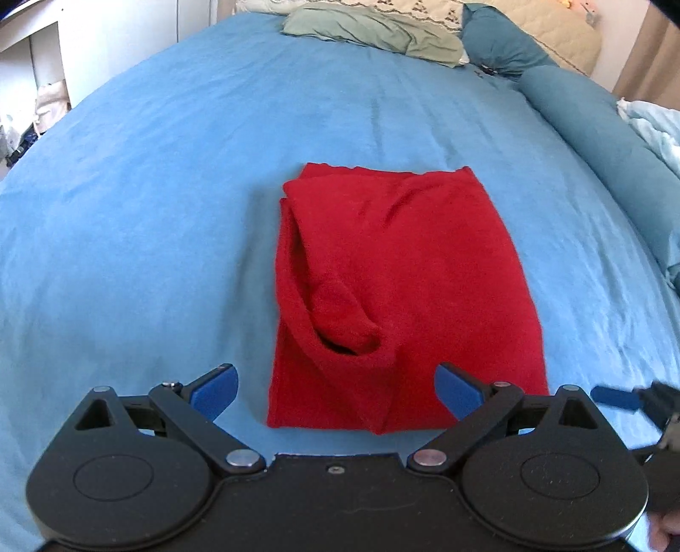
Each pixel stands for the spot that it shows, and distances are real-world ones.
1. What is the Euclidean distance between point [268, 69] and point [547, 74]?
The Euclidean distance from point [268, 69] to point [547, 74] measures 89.4 centimeters.
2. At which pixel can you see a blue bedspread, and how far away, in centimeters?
[148, 212], 24.8 centimeters
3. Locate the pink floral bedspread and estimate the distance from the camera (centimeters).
I can't spot any pink floral bedspread.
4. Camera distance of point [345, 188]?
The distance from the camera to point [345, 188] comes out to 24.7 centimeters.
